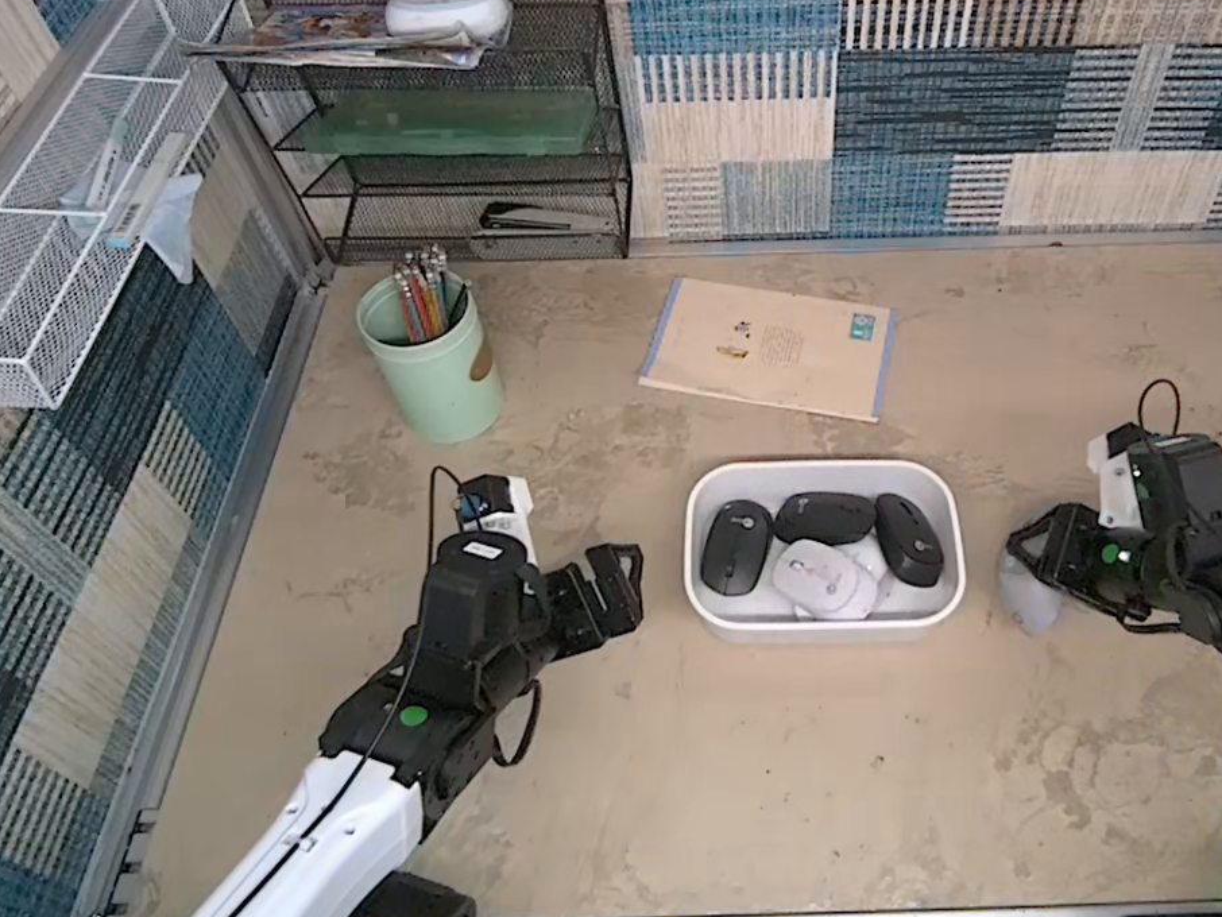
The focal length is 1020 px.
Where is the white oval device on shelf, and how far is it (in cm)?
(478, 7), 89.6 cm
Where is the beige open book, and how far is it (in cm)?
(715, 340), 112.9 cm
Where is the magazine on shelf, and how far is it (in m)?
(337, 35), 0.934 m
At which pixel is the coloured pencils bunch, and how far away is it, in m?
(429, 298), 0.975 m
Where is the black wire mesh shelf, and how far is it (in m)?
(518, 153), 0.949 m
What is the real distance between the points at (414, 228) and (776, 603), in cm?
65.0
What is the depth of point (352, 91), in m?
1.09
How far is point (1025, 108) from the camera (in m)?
1.14
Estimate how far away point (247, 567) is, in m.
0.98
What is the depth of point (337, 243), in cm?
113.6
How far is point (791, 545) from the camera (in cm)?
94.5
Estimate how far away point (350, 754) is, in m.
0.57
